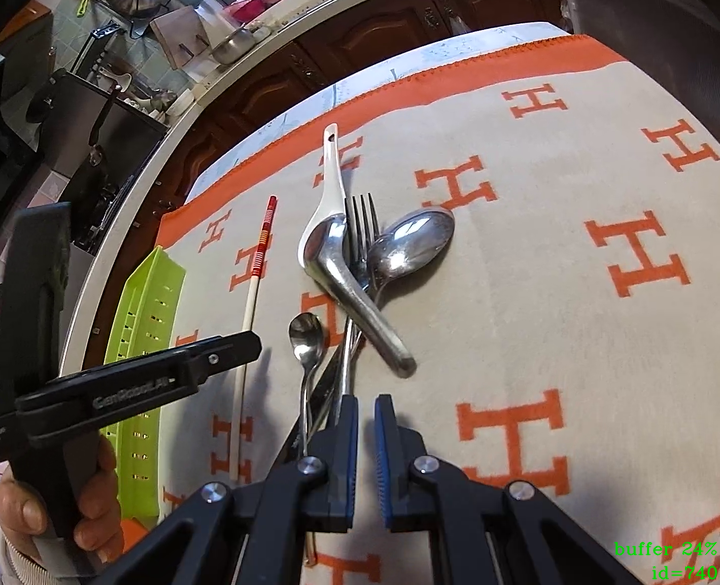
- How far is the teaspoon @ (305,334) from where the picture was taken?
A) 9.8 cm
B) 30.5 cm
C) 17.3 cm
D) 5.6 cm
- C
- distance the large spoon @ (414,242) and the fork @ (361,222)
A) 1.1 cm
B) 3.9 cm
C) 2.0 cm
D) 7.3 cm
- B
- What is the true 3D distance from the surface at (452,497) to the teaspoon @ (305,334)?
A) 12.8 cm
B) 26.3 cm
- A
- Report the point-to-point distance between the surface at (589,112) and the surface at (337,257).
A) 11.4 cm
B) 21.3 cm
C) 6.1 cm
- B
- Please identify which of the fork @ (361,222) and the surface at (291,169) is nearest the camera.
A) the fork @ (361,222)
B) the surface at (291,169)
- A
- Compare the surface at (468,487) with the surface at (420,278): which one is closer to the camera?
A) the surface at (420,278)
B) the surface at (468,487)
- B
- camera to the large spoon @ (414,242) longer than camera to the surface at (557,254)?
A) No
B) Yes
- B
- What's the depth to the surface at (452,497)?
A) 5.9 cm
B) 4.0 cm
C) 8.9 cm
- A
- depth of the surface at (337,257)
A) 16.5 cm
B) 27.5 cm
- A
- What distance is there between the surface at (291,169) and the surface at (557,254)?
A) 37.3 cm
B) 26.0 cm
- B
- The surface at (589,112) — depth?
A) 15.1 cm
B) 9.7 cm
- A
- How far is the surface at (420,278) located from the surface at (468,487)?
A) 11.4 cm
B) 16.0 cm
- A
